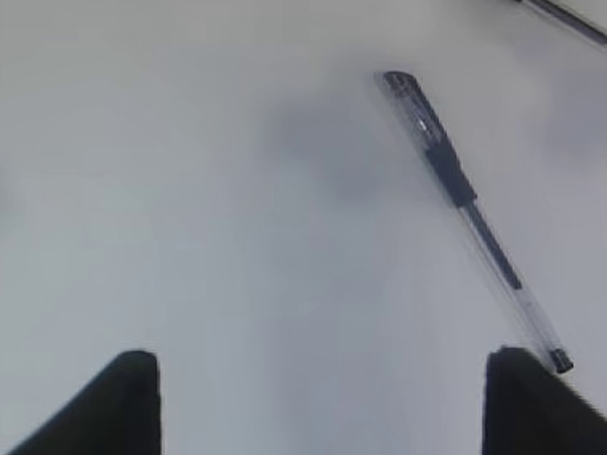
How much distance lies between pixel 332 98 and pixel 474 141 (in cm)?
6.8

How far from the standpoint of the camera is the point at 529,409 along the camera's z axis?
0.322 ft

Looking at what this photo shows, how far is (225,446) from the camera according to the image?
31.9 centimetres

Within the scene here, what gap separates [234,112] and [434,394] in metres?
0.147

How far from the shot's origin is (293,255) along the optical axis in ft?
1.097

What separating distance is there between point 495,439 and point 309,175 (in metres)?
0.234

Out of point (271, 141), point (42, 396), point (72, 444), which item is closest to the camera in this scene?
point (72, 444)

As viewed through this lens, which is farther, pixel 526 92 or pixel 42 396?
pixel 526 92

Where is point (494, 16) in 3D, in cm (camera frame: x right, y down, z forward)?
(8.9, -9.9, 36.6)

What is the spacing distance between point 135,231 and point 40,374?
0.066 m

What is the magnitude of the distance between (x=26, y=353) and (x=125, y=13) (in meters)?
0.147

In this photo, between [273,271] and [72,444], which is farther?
[273,271]

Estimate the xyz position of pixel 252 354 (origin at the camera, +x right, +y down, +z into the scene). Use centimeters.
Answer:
(-2.1, 5.2, 32.6)

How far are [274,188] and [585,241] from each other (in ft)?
0.470

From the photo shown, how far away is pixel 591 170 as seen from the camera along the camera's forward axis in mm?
362

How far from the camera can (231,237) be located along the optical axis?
33.1 cm

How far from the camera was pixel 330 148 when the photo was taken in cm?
34.4

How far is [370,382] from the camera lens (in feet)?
1.089

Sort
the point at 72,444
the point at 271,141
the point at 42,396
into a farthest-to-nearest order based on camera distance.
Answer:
the point at 271,141 → the point at 42,396 → the point at 72,444

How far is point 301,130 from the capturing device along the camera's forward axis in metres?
0.343

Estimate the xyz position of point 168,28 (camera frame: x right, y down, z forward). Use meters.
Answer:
(-0.058, -0.087, 0.340)

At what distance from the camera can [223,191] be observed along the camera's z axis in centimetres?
33.3

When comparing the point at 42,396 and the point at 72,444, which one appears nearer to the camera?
the point at 72,444
